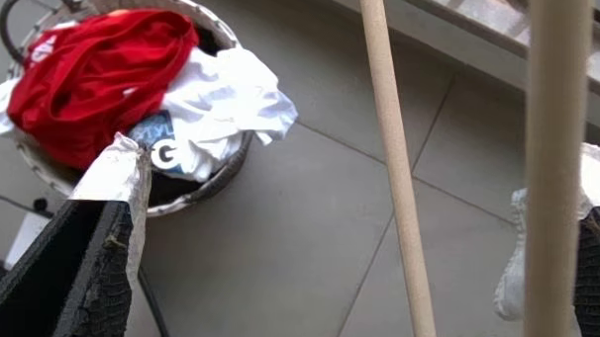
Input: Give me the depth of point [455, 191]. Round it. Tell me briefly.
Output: 133 cm or so.
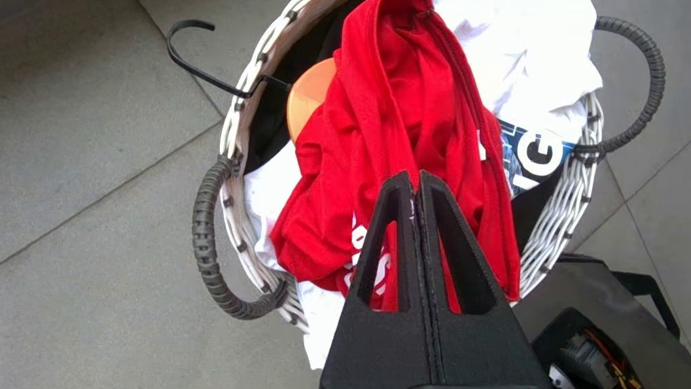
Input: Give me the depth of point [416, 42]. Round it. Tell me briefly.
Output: 35 cm or so.
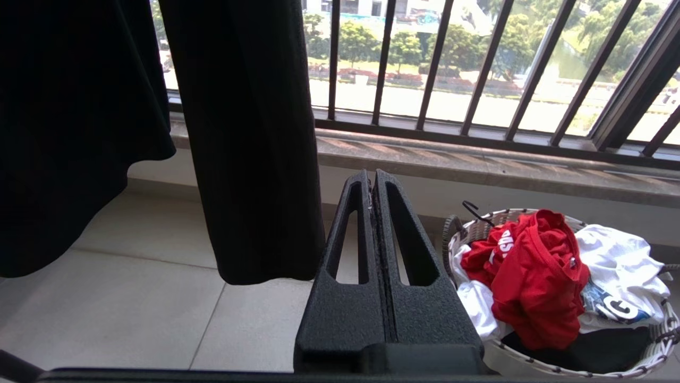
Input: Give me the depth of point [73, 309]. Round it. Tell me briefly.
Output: 91 cm or so.
